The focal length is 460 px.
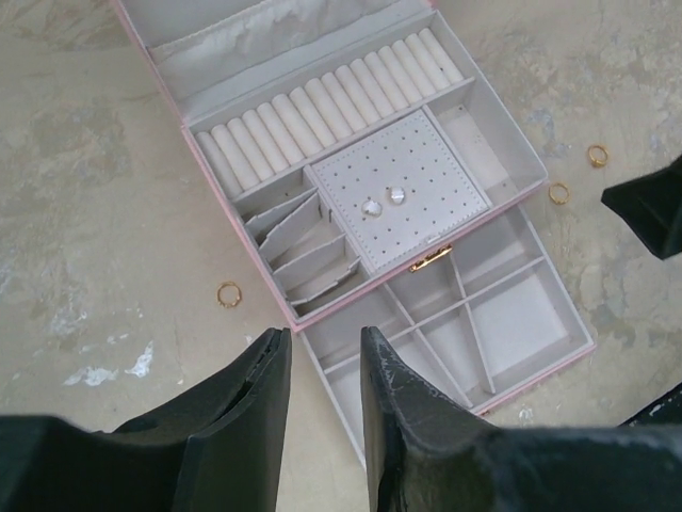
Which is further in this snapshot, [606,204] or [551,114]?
[551,114]

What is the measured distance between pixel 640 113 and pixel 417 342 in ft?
1.117

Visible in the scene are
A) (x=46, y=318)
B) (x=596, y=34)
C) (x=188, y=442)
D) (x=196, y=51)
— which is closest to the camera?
(x=188, y=442)

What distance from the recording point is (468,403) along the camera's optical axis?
14.28 inches

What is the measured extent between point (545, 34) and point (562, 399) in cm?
36.6

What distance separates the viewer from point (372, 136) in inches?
13.88

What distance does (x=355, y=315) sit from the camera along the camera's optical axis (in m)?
0.387

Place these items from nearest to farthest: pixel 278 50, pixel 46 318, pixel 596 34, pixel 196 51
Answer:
1. pixel 196 51
2. pixel 278 50
3. pixel 46 318
4. pixel 596 34

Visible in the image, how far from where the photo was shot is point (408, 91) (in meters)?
0.369

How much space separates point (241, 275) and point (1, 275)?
19.5 cm

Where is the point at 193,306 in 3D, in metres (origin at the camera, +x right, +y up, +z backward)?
(-0.124, -0.042, -0.386)

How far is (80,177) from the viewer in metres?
0.400

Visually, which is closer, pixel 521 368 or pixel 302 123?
pixel 302 123

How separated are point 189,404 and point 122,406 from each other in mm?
332

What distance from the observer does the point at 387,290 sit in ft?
1.219

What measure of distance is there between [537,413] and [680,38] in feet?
1.419

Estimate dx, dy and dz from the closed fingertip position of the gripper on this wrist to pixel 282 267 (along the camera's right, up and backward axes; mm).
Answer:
(-35, 19, -172)

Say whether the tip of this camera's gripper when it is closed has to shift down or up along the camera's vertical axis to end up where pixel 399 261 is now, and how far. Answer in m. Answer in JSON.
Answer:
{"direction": "up", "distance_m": 0.022}

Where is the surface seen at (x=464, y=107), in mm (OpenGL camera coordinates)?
(108, 130, -399)

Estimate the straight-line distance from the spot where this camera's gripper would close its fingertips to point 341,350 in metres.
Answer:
0.238

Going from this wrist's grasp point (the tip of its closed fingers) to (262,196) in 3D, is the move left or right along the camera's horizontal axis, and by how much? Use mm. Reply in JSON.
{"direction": "left", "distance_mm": 52}

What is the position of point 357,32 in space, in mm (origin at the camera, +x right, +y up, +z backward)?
(13, 177, -362)

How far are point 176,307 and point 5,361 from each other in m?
0.137

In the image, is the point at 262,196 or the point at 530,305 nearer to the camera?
the point at 262,196

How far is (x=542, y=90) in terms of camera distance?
0.460 metres

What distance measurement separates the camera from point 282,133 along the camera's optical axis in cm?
35.2

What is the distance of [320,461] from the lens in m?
0.370
